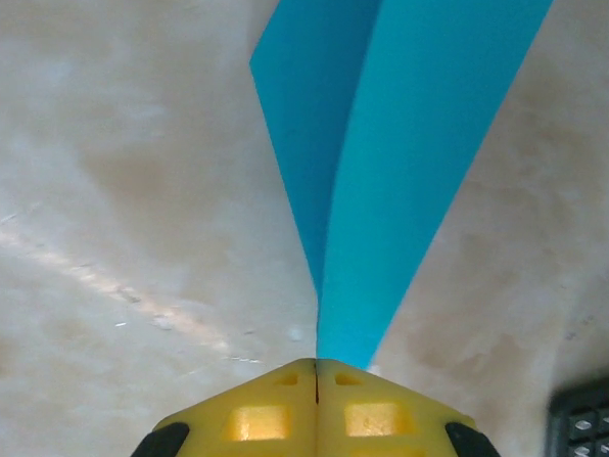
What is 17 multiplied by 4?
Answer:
It is 68.
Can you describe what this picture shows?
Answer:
A yellow gripper is at the narrow end of a folded blue paper object, which looks like a paper plane, above a mottled pale surface, with part of a black keypad-like object in the corner.
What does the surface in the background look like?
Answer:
It is pale beige and grey with a mottled, cloudy pattern and a few scuffs.
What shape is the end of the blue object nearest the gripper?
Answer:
It narrows down to a slim, tapered end.
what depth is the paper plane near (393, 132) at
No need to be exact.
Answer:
The paper plane near (393, 132) sits about 152 mm away.
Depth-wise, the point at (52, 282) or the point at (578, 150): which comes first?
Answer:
The point at (52, 282) is closer.
